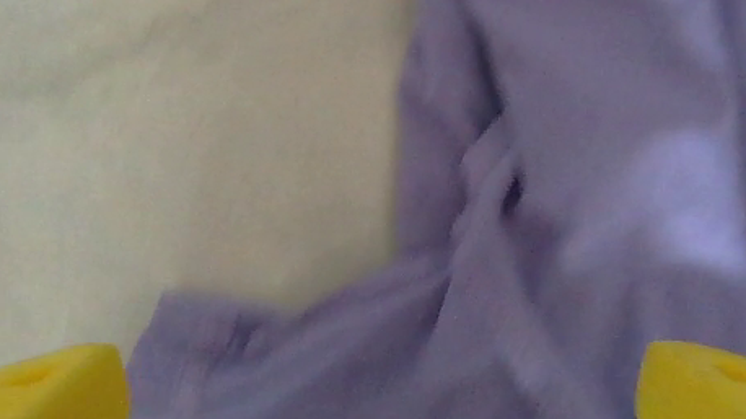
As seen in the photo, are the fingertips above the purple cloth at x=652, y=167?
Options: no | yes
no
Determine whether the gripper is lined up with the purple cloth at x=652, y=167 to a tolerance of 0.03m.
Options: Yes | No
No
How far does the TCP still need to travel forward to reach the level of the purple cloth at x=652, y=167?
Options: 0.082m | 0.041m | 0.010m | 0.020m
0.082m
